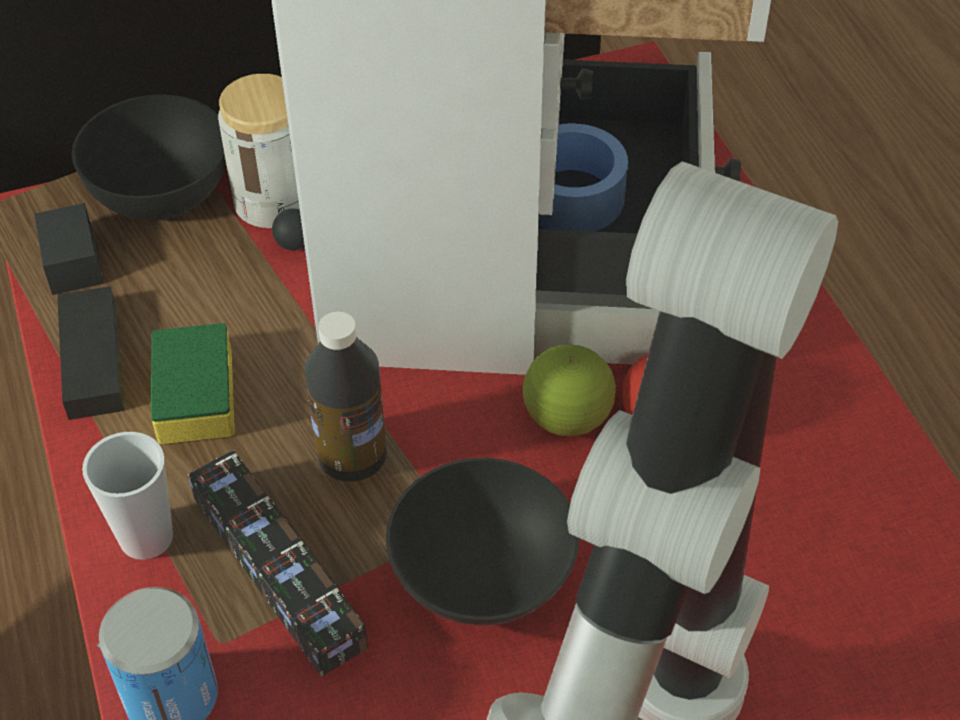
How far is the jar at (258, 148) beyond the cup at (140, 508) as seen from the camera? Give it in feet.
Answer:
0.8 feet.
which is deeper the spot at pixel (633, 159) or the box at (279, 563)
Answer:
The spot at pixel (633, 159).
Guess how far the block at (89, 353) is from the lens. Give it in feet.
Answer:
4.6 feet.
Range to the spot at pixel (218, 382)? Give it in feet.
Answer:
4.5 feet.
